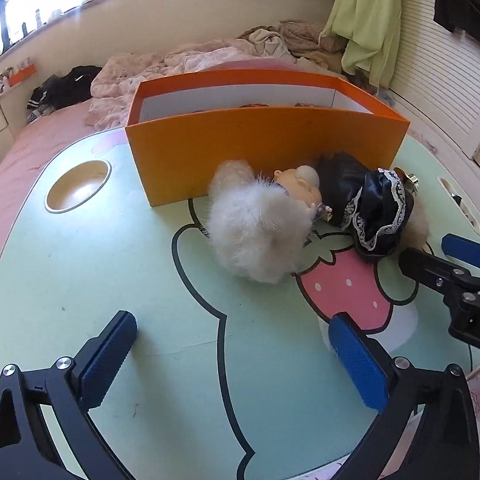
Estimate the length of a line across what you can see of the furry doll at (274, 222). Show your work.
True size ≈ 5.3 cm
Edges: (208, 217), (312, 226)
Size in pixels = sqrt((312 - 208)^2 + (226 - 217)^2) = 104 px
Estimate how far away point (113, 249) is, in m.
0.141
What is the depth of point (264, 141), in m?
0.134
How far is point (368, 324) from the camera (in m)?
0.111
